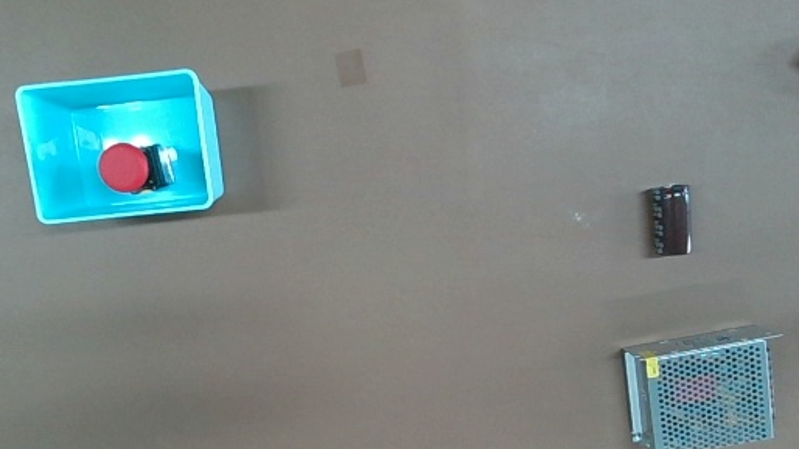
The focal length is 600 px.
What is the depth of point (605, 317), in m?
0.57
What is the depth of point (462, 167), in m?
0.55
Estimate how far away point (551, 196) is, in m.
0.55
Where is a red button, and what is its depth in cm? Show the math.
Location: (126, 170)
Edges: (100, 167), (148, 167)
Size in pixels = 148 - 100 = 48 px
True size ≈ 3.7 cm
Distance from the camera = focal length * true size / size in pixels = 600 * 3.7 / 48 = 46.2 cm
